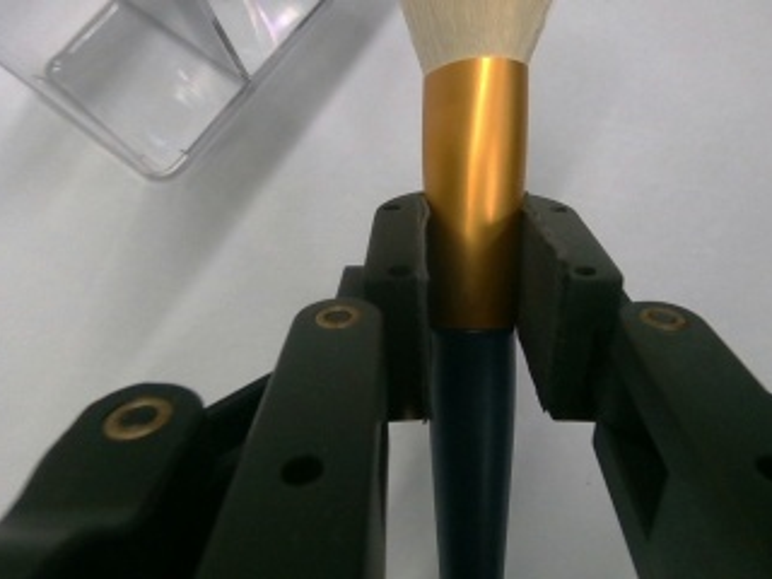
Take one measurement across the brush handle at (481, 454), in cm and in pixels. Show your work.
Real size ≈ 1.7 cm
Opposite edges: (433, 454), (510, 454)
Size in the image = 510 − 433 = 77 px
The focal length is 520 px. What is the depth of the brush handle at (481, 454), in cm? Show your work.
Distance from the camera = focal length × real size / size in the image = 520 × 1.7 / 77 = 11.5 cm
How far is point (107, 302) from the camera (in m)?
0.155
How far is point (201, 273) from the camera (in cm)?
15.8
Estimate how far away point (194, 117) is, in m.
0.168
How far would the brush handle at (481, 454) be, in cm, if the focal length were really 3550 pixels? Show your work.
Distance from the camera = focal length × real size / size in the image = 3550 × 1.7 / 77 = 78.4 cm
